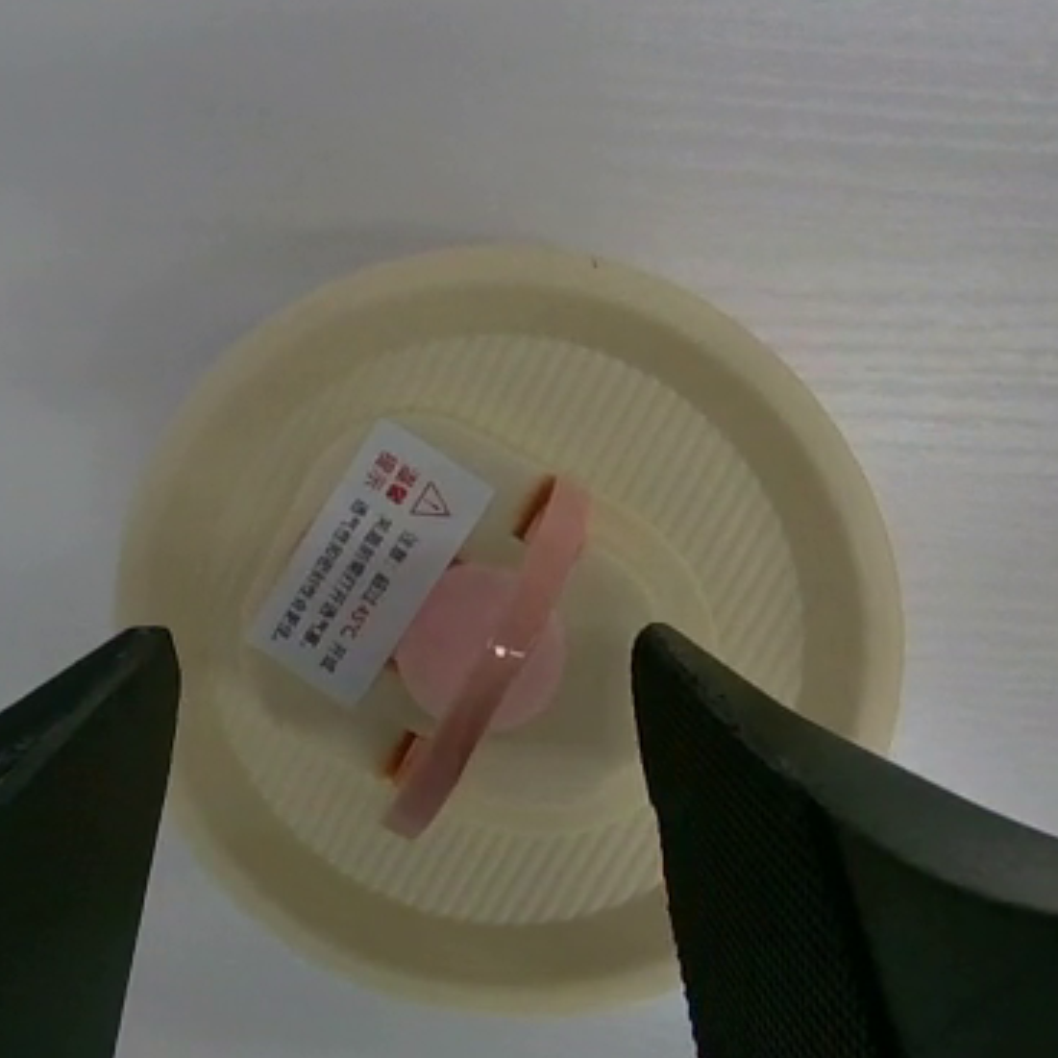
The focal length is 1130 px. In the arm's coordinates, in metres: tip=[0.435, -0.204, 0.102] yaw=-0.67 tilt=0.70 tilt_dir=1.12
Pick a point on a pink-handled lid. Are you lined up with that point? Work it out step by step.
Pink-handled lid: at (505, 627)
Where the gripper would land if lowered straight down: (415, 627)
Gap right in the picture ≈ 0.013 m
Gap up in the picture ≈ 0.001 m
Picture right, in the arm's axes = (cos(yaw), sin(yaw)) = (cos(-0.67), sin(-0.67)) = (0.784, -0.621)
Picture up, in the arm's axes = (-sin(yaw), cos(yaw)) = (0.621, 0.784)
Move = gap right × picture right + gap up × picture up = 0.013 × (0.784, -0.621) + 0.001 × (0.621, 0.784) = (0.011, -0.007) m
New position = tip + move = (0.435, -0.204) + (0.011, -0.007) = (0.446, -0.211) m
Distance to move = √(0.011² + (-0.007)²) = 0.013 m
Lined up (within 0.02 m)? 0.013 < 0.02, so yes
